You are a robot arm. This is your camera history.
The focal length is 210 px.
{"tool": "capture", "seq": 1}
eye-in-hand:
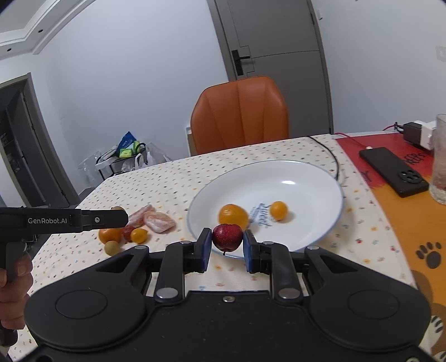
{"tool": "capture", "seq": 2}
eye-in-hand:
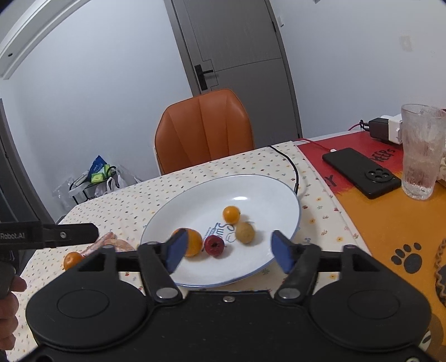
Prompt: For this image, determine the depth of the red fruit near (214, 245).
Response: It's 0.237 metres away.

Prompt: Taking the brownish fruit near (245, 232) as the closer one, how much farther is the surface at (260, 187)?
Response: The gap is 0.064 metres.

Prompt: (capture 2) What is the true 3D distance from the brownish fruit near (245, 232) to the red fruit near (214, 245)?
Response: Straight line: 0.040 metres.

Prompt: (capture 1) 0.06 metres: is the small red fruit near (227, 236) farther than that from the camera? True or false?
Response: True.

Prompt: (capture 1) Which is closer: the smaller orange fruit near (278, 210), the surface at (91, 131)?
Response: The smaller orange fruit near (278, 210) sits closer.

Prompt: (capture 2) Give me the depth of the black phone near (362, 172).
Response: About 0.294 metres.

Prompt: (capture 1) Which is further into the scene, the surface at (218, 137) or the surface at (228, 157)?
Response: It's the surface at (218, 137).

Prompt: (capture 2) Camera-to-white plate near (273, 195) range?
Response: Its depth is about 0.282 metres.

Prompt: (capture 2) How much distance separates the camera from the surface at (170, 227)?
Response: It's roughly 0.297 metres from the lens.

